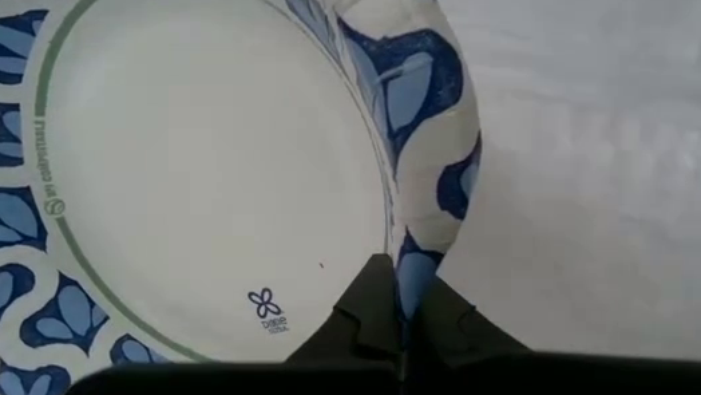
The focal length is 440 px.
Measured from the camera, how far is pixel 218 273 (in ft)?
0.482

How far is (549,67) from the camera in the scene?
0.193 meters

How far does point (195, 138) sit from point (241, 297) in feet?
0.178

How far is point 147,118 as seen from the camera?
5.47 inches

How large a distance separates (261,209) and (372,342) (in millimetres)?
82

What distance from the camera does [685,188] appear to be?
0.578 feet

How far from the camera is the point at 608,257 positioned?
0.186 meters

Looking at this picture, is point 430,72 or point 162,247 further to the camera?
point 162,247

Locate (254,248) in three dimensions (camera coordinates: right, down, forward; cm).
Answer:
(-3.1, 1.7, 14.2)

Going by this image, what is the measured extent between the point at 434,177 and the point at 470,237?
0.453 ft

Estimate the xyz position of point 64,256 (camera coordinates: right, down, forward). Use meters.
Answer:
(-0.100, 0.021, 0.150)

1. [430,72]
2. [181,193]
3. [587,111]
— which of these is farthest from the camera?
[587,111]

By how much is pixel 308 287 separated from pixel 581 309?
0.128 meters

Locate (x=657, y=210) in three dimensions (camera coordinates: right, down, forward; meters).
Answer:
(0.126, 0.006, 0.180)

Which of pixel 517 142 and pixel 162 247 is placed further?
pixel 517 142

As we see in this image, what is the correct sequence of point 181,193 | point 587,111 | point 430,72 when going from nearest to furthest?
point 430,72
point 181,193
point 587,111

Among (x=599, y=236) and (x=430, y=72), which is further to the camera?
(x=599, y=236)

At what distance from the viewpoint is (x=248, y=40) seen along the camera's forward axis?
12.0cm

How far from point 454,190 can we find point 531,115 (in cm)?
14.0

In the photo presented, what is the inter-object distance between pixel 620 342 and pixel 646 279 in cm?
2.9

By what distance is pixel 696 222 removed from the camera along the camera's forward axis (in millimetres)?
175

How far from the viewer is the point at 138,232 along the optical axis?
15.2 cm

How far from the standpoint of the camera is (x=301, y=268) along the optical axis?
13.7 centimetres
